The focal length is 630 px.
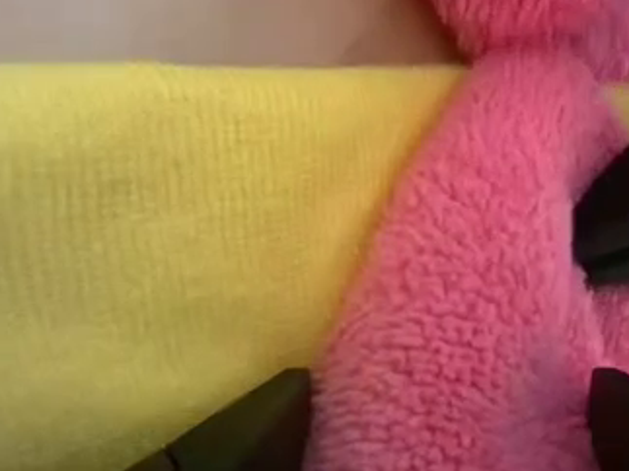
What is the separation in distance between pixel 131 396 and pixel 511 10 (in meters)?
0.096

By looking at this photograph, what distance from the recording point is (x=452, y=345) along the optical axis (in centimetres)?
9.8

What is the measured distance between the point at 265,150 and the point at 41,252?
0.035 metres

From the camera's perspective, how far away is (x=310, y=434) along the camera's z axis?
0.095 metres

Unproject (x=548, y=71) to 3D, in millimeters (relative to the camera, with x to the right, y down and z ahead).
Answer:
(48, -34, 127)

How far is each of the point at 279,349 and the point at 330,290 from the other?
13 millimetres

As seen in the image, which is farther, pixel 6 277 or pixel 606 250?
pixel 606 250

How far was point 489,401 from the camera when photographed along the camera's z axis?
9.6 cm

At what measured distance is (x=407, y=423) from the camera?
90 mm

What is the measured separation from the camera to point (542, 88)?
0.407 ft

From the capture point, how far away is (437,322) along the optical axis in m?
0.099

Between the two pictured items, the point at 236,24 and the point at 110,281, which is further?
the point at 236,24

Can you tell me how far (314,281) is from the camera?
0.103 m

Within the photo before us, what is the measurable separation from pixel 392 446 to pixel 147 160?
52 millimetres

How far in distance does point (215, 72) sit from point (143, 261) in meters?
0.033

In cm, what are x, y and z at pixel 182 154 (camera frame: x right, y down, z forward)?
(-1.8, -1.1, 9.4)

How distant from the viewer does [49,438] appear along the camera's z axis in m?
0.083

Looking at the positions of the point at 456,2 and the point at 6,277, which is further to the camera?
the point at 456,2

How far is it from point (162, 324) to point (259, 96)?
0.127 feet

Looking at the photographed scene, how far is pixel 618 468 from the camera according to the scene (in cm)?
8.8

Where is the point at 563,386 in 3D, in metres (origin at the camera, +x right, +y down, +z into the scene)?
(0.044, 0.026, 0.105)
